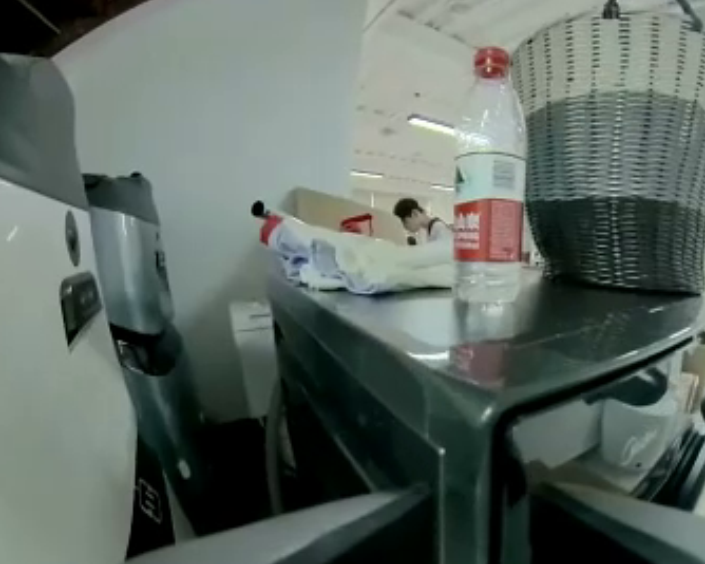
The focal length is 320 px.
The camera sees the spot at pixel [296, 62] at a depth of 1.4 m.
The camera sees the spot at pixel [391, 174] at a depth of 5.1 m.
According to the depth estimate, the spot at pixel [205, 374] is 1.4 m from the camera.
